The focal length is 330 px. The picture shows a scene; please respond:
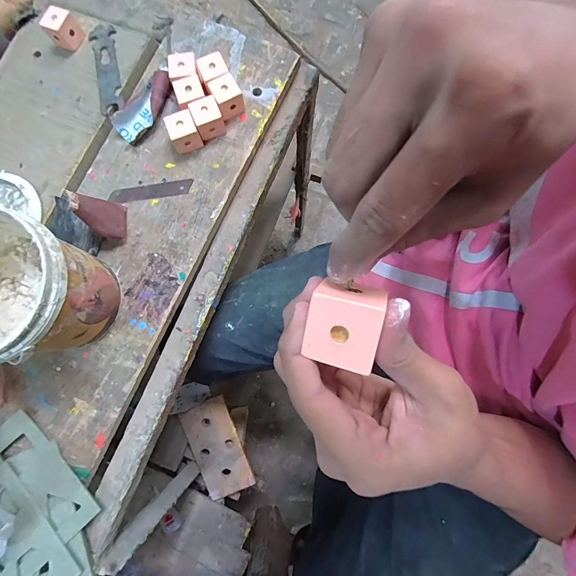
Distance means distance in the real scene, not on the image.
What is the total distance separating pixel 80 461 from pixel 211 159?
0.368 meters

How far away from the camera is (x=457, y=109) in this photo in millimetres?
86

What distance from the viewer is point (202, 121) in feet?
1.221

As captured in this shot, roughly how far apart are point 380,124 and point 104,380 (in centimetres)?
37.9

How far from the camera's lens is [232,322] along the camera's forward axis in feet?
1.407

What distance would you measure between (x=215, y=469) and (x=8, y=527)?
383 mm

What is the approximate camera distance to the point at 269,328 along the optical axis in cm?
42.2

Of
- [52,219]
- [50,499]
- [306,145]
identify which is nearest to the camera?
[50,499]

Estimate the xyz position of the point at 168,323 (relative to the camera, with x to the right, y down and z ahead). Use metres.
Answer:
(-0.138, 0.041, 0.380)

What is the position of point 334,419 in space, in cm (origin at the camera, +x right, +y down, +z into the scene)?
(2.0, 5.5, 13.8)

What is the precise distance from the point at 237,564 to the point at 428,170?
0.783 metres

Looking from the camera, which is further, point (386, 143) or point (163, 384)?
point (163, 384)

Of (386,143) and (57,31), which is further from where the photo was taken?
(57,31)

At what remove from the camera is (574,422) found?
0.237 metres

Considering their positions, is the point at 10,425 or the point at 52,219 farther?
the point at 52,219

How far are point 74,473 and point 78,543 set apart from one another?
0.064m

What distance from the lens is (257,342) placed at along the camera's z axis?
432 millimetres

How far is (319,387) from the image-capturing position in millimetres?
141

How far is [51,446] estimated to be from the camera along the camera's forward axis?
349mm

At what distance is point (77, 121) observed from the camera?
0.412 metres

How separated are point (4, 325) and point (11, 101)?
308 mm

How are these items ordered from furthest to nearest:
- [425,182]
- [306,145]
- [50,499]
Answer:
[306,145] > [50,499] > [425,182]

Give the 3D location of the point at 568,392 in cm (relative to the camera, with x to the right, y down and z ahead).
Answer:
(19.1, 7.1, 22.4)
